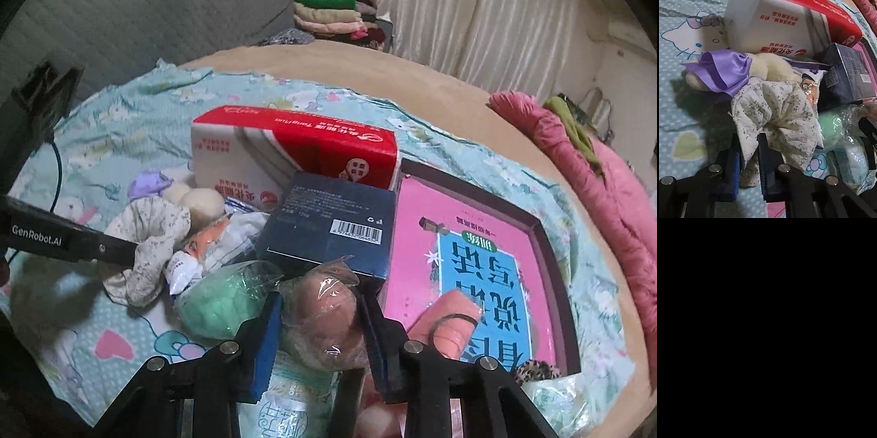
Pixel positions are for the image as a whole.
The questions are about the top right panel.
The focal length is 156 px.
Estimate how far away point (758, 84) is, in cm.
11.6
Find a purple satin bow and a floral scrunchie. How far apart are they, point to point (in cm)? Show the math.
Purple satin bow: pixel (724, 70), depth ≈ 10.6 cm
Floral scrunchie: pixel (777, 120), depth ≈ 12.1 cm
Gap across the image ≈ 5.5 cm
Depth gap = 12.1 - 10.6 = 1.5 cm
Straight-line distance = √(gap across the image² + depth gap²) = √(5.5² + 1.5²) = 5.7 cm
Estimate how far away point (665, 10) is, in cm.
14.9
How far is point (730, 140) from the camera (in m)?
0.133
